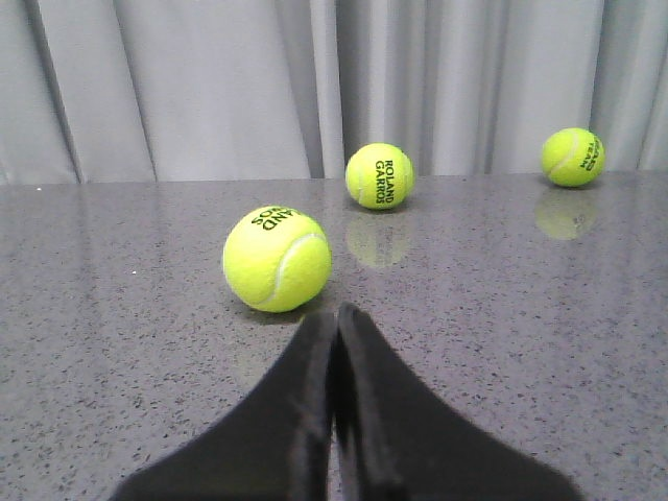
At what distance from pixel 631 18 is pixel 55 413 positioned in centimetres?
67.7

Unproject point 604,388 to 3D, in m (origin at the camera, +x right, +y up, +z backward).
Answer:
(0.133, -0.079, -0.254)

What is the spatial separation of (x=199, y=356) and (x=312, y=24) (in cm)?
44.1

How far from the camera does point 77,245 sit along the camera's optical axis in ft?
1.530

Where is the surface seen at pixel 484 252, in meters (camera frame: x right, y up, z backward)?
(0.123, -0.020, -0.421)

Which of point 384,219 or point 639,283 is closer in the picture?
point 639,283

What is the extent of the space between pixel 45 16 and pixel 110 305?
410 mm

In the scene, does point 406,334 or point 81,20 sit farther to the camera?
point 81,20

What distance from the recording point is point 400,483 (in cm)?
5.6

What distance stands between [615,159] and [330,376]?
2.201 feet

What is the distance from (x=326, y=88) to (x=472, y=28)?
7.16 inches

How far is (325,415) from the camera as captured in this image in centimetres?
8.2

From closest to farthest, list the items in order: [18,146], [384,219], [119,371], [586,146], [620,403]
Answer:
[620,403] → [119,371] → [384,219] → [586,146] → [18,146]

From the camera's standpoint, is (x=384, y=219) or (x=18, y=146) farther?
(x=18, y=146)

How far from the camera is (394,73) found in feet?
2.027

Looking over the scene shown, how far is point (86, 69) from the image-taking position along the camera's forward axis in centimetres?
60.9

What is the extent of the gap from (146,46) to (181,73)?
1.89 inches

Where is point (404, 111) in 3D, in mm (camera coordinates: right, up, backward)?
(88, 147, -647)

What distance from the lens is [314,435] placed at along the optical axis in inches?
2.86

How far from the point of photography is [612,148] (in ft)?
2.141

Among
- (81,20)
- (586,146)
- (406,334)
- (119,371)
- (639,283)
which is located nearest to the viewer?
(119,371)

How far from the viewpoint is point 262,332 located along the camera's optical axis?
0.314 m

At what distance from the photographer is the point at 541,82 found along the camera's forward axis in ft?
2.050
